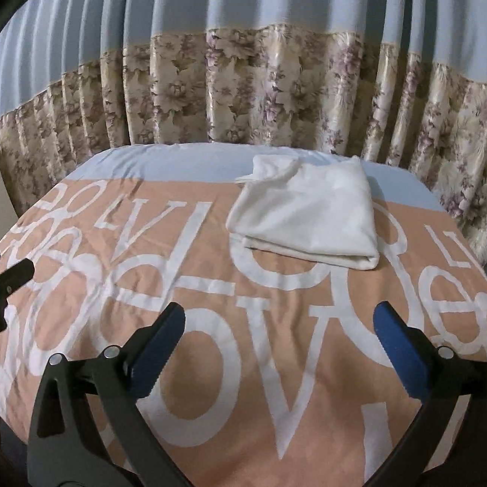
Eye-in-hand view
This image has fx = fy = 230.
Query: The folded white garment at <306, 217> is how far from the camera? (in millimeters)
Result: Approximately 305 mm.
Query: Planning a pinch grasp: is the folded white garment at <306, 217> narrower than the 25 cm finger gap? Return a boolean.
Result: True
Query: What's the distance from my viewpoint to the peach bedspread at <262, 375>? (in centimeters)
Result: Approximately 18.0 cm.
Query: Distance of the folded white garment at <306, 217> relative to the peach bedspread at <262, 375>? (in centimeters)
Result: Approximately 20.2 cm.
